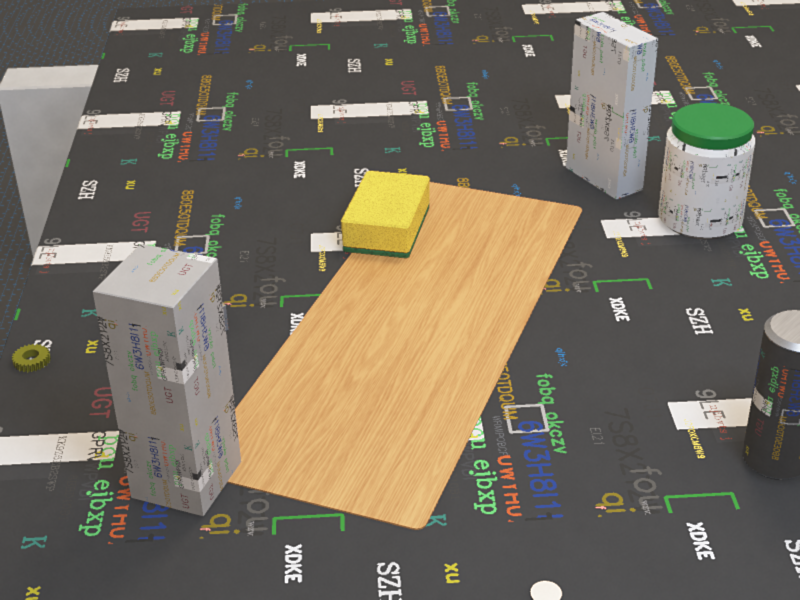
farther of the gear near (31, 363) and the box near (610, 103): The box
est. distance the box near (610, 103) to the spot at (103, 437): 63.2 centimetres
depth at the spot at (176, 421): 94.3 centimetres
less depth (the sponge near (386, 214) vs the spot at (89, 109)): The sponge near (386, 214)
camera-to-spot at (103, 437) distance: 107.6 centimetres
the spot at (649, 490) range from camera: 101.0 centimetres
depth to the spot at (217, 327): 95.4 centimetres
true distance the gear near (31, 363) to the sponge near (386, 214): 37.9 centimetres
